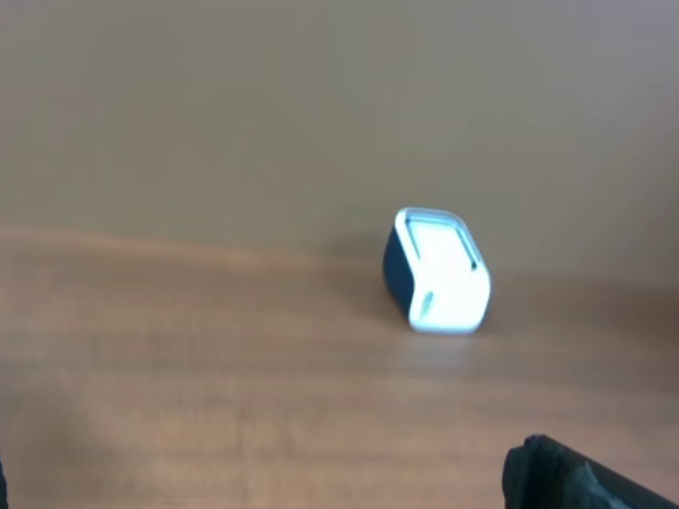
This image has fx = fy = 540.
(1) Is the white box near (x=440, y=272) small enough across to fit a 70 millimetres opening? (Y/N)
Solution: N.
